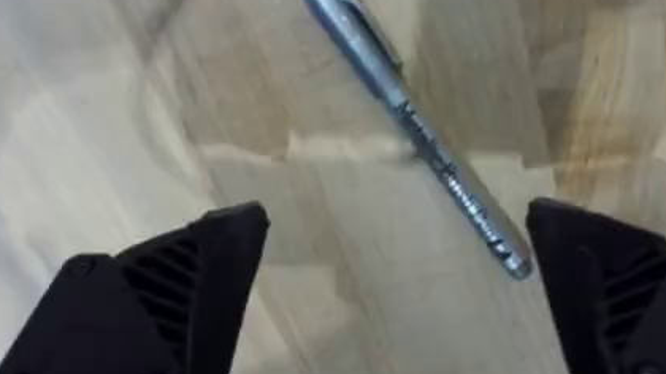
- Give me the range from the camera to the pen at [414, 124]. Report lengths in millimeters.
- 210 mm.
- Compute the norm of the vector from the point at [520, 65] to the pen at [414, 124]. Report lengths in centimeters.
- 4.3 cm.
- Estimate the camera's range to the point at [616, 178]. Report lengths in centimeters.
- 21.4 cm.
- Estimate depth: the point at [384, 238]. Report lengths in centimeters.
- 24.2 cm.
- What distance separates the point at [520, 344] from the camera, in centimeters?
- 25.9 cm.
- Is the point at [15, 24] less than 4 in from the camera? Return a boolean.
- False
